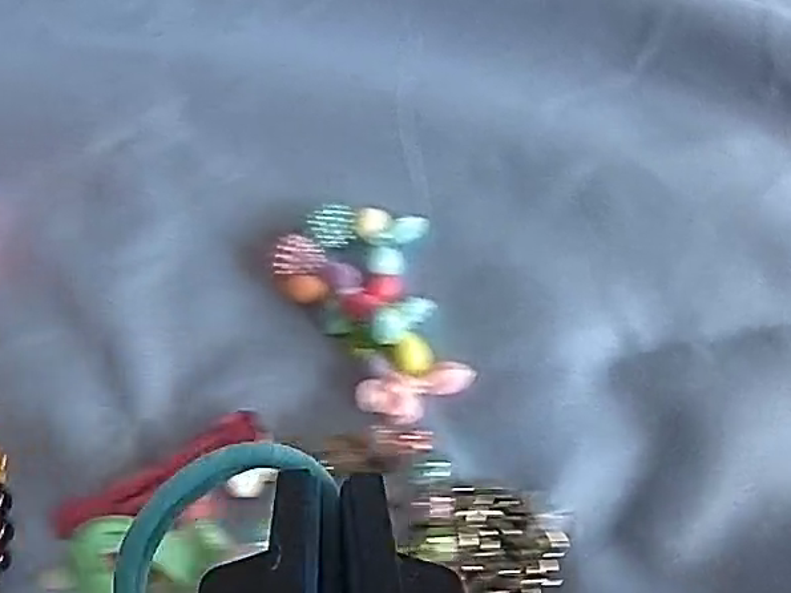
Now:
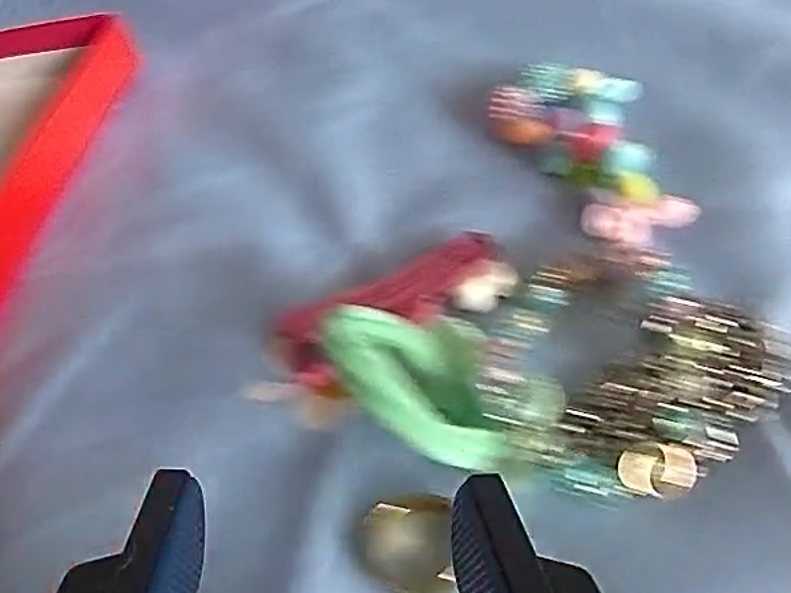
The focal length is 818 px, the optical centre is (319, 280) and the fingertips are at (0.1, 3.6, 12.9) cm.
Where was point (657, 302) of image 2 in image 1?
[420, 490]
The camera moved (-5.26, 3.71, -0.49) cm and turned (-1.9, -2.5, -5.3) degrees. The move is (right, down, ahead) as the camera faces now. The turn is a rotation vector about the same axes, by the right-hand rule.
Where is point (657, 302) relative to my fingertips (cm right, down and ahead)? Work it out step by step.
Same point in image 1: (420, 490)
Lens distortion: too large to triangulate
Depth by eye ~ 18.0 cm
Right of the camera ~ 7.9 cm
Down from the camera ~ 0.5 cm
From the fingertips = (right, down, depth) - fingertips = (7.9, 0.5, 18.0) - (0.1, 3.6, 12.9) = (7.8, -3.1, 5.1) cm
Is that point where the fingertips would close? no
